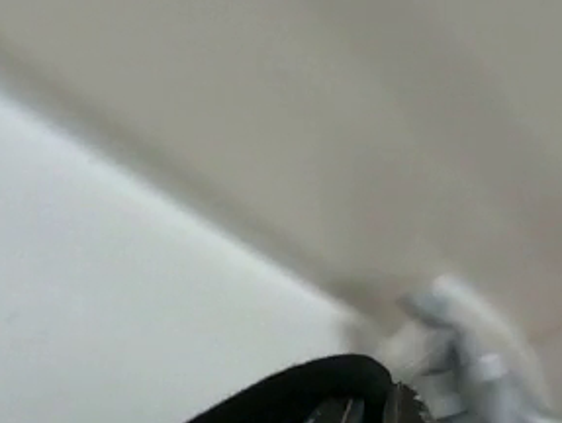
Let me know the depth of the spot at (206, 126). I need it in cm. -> Somewhere near 73.9cm.
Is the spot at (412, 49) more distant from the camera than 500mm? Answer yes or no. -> yes
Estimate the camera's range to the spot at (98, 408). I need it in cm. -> Somewhere near 55.6cm.
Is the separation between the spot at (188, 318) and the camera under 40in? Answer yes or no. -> yes
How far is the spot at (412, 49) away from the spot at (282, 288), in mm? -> Estimated: 289mm.
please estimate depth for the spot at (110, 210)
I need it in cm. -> It's roughly 68.8cm from the lens.
